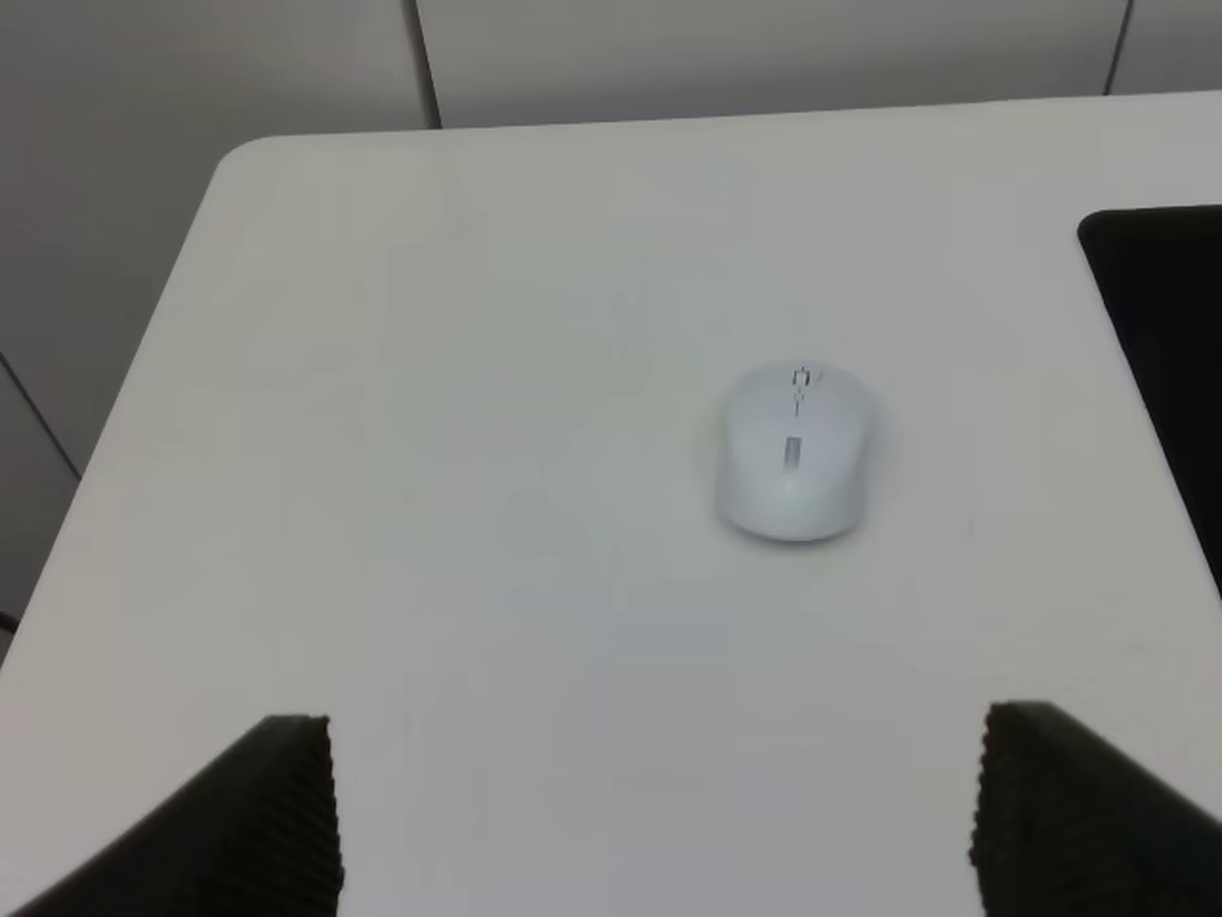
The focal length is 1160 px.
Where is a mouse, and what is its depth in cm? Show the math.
Pixel: (799, 419)
Edge pixels: (725, 443), (864, 458)
Span in pixels = √((864 - 725)² + (458 - 443)²) = 140 px
True span ≈ 5.7 cm
Depth = focal length × true span / span in pixels = 1160 × 5.7 / 140 = 47.2 cm
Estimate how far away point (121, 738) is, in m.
0.43
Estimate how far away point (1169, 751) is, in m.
0.40
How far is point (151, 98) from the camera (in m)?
0.73
